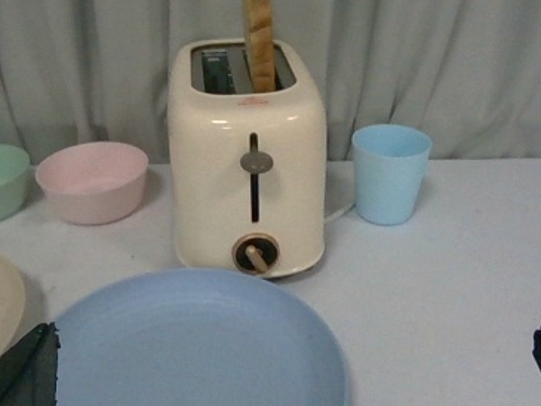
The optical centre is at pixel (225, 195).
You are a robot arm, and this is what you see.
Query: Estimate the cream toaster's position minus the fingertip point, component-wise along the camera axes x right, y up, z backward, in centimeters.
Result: (0.8, 5.9, -34.7)
